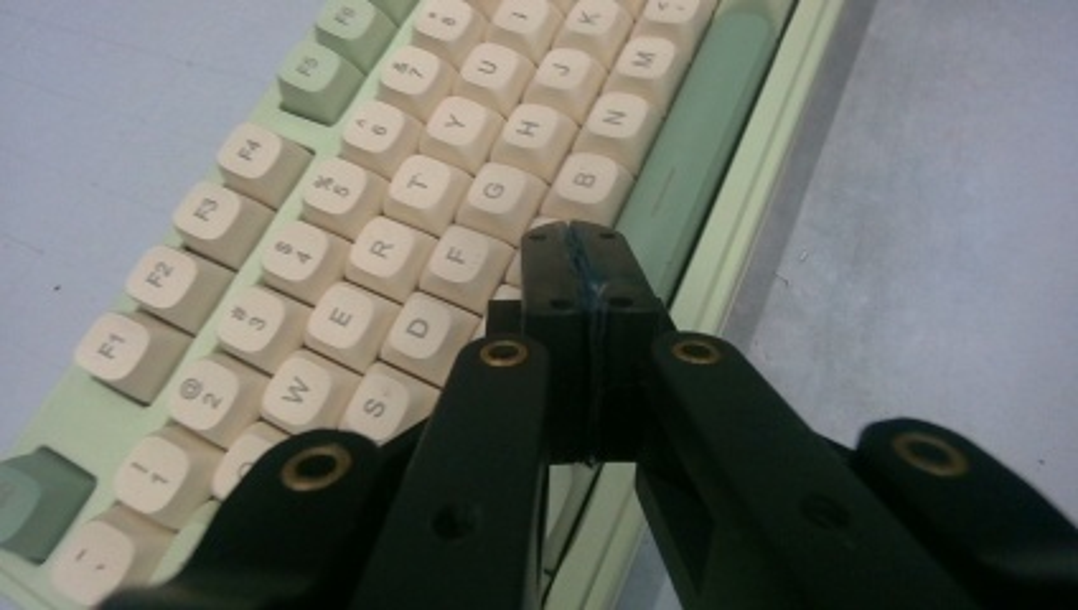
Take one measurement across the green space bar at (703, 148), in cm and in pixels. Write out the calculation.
Actual span ≈ 1.7 cm
Endpoints: (661, 130), (728, 159)
Span in pixels = sqrt((728 - 661)^2 + (159 - 130)^2) = 73 px
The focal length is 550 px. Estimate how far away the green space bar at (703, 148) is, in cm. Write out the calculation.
Depth = focal length * actual span / span in pixels = 550 * 1.7 / 73 = 12.8 cm
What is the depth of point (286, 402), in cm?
12.0
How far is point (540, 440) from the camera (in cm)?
6.3
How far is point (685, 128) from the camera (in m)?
0.13
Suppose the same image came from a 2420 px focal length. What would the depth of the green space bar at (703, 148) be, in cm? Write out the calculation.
Depth = focal length * actual span / span in pixels = 2420 * 1.7 / 73 = 56.4 cm
